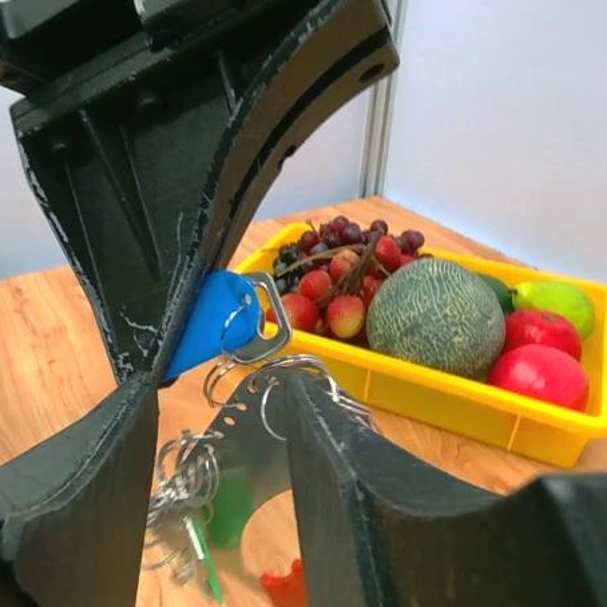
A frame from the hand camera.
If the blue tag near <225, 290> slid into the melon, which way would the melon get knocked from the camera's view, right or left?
Right.
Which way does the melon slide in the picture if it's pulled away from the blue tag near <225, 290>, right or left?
Right.
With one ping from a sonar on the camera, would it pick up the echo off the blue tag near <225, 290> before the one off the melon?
Yes.
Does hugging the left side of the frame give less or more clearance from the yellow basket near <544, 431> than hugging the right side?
More.
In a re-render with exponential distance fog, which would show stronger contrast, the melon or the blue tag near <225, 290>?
The blue tag.
